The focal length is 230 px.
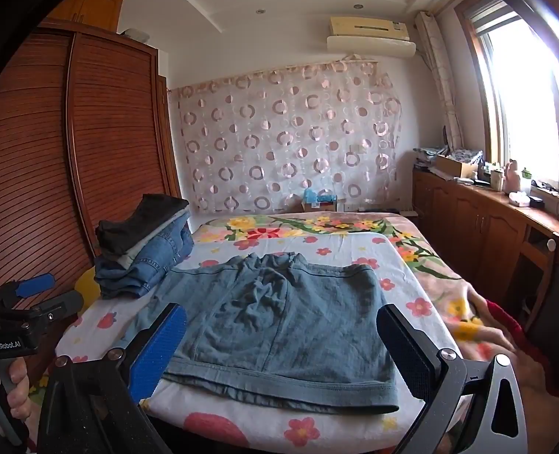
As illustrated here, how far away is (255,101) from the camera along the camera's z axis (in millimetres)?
1881

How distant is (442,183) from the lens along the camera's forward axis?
139.6 centimetres

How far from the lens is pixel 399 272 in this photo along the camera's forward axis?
0.314 meters

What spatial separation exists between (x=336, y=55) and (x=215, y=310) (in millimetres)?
2224

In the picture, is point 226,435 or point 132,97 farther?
point 132,97

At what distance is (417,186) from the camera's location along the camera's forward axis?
70.25 inches

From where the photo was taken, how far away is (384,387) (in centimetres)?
14.4

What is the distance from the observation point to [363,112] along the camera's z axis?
1.749 metres

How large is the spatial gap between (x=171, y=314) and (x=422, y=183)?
209.7 cm

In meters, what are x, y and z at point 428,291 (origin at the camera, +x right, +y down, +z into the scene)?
(0.448, 0.187, 0.578)

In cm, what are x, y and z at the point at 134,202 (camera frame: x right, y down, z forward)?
(-76.4, -14.1, 105.7)

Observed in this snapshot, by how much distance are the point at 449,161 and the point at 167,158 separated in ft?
6.430

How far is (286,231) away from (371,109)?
138.8cm

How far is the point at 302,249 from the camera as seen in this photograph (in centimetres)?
41.9

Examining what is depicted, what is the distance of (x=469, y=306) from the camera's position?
0.457 meters

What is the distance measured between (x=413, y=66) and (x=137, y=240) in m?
2.422

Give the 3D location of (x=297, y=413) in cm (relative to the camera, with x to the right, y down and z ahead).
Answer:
(1.5, 15.2, 14.6)

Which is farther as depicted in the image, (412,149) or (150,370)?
(412,149)

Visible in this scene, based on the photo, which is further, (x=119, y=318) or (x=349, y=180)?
(x=349, y=180)

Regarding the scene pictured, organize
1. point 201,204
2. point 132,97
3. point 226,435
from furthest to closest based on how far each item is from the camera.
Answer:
point 201,204
point 132,97
point 226,435

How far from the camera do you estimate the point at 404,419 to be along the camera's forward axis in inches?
4.40

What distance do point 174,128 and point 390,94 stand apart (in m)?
2.082

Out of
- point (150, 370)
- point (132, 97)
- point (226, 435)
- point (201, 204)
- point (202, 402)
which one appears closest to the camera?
point (150, 370)
